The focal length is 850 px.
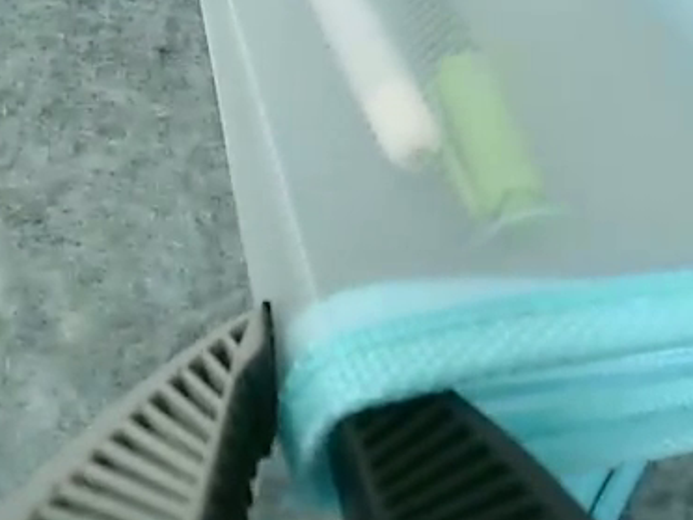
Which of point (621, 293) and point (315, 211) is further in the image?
point (315, 211)

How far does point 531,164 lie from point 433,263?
38mm

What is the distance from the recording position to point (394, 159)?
0.579 feet

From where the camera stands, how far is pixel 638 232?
0.174 m

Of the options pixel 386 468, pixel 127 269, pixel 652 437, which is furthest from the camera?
pixel 127 269

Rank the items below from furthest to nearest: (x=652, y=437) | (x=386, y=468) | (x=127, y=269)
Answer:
(x=127, y=269) → (x=652, y=437) → (x=386, y=468)

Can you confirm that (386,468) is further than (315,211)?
No

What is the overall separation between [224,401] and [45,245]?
0.309ft

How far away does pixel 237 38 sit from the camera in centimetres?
19.0

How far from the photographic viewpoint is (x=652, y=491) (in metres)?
0.169

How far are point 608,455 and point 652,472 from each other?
4.6 centimetres

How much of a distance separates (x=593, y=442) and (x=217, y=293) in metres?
0.085

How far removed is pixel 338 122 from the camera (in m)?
0.180

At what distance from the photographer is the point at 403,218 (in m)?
0.167

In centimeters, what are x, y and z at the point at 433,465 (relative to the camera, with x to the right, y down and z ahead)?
(0.9, 2.2, 9.3)

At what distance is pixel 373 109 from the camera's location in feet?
0.604

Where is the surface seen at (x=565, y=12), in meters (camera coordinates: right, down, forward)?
(0.056, -0.063, 0.213)

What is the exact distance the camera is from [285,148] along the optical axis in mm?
174

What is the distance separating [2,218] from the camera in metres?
0.183

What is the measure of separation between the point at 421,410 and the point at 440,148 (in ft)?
0.290

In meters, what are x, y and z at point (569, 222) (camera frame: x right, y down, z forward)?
(0.046, -0.008, 0.173)

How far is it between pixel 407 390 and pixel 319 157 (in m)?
0.080
